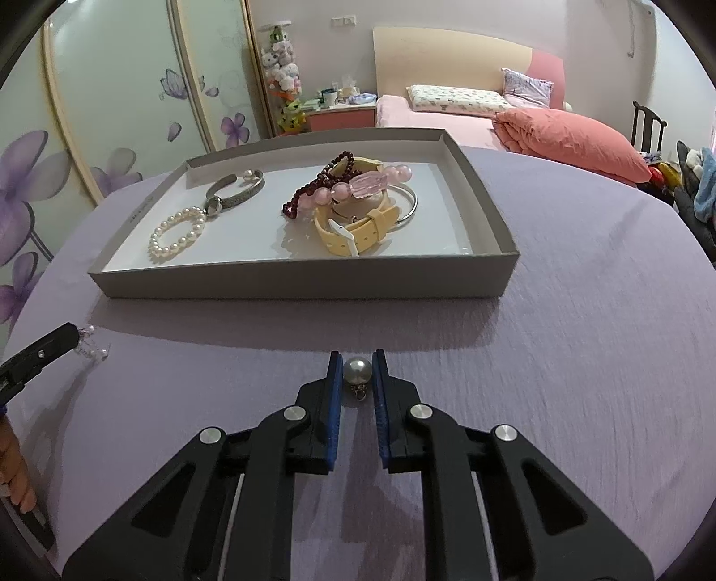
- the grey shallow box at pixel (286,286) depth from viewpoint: 14.8 cm
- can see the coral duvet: yes
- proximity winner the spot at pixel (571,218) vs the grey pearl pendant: the grey pearl pendant
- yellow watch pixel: (358,230)
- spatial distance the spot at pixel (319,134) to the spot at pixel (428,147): 12.0 cm
